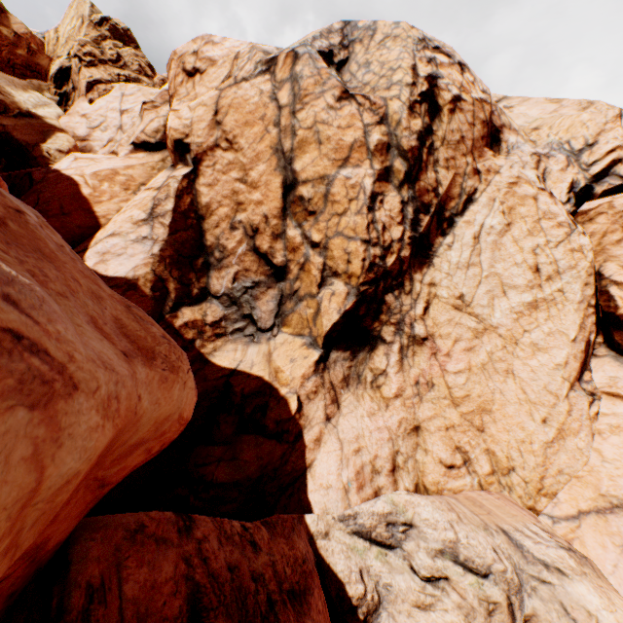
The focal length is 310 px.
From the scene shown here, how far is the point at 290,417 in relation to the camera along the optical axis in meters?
13.4

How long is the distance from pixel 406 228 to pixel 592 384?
12752mm

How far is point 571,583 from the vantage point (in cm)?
921

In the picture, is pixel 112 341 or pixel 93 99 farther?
pixel 93 99

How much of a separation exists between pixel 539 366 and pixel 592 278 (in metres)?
6.25

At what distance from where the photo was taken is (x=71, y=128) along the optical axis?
1300 inches

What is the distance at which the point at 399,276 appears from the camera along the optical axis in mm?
15586

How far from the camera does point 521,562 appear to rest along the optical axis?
10023 millimetres

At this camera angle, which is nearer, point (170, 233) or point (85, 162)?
point (170, 233)

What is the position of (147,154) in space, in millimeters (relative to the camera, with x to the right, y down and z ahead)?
(-11008, -10551, 20906)

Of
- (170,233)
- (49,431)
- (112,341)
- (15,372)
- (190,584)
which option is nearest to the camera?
(15,372)

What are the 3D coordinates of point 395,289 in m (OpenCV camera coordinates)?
(4.23, -1.10, 15.66)

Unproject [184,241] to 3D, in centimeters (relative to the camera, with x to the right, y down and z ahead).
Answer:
(-678, -371, 1662)

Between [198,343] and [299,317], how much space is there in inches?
210

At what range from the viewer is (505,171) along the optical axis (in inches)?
708

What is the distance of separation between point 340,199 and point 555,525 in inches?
680

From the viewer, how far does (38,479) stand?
99.5 inches

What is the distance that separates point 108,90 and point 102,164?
23723mm

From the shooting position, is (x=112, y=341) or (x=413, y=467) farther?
(x=413, y=467)

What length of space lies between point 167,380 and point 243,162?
44.3 feet

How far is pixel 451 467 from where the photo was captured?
1415cm

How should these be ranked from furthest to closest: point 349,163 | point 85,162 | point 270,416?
point 85,162 > point 349,163 > point 270,416

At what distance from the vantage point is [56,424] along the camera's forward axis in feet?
9.13
